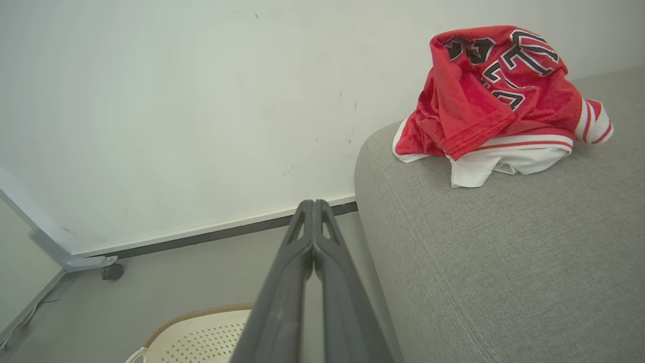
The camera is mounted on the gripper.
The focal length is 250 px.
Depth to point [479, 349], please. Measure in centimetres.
Maybe 19.2 cm.

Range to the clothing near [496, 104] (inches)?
Roughly 10.3 in from the viewpoint.

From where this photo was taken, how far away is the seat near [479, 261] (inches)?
8.9 in, roughly.

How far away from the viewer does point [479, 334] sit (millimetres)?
Depth: 196 mm.

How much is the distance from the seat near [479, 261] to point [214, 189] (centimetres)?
~72.1 cm

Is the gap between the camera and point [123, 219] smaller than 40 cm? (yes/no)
No

